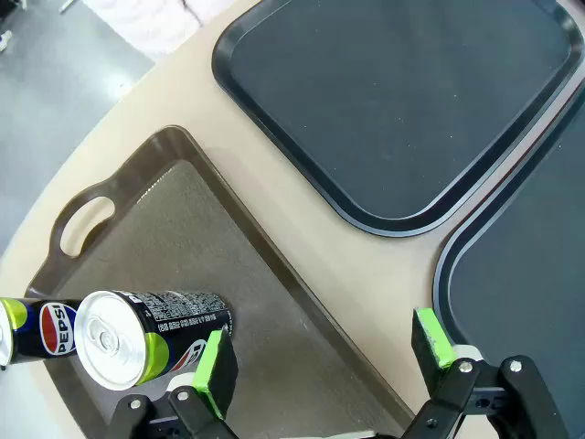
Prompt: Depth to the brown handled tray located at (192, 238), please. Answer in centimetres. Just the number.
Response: 26.6

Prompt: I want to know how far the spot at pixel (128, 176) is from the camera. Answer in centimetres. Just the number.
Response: 27.3

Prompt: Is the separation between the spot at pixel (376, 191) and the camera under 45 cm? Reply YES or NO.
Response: YES

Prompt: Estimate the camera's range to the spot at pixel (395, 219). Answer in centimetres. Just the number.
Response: 23.5

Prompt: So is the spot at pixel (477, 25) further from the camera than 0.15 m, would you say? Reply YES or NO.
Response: YES

